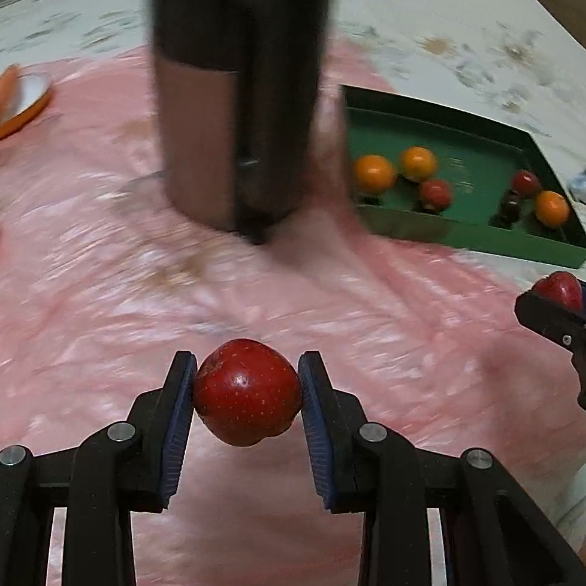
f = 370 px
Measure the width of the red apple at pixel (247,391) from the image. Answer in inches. 1.2 inches.
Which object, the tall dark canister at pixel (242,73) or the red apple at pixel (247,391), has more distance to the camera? The tall dark canister.
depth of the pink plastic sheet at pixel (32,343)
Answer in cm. 23.3 centimeters.
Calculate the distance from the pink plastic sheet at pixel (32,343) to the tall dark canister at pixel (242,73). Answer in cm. 23.2 centimeters.
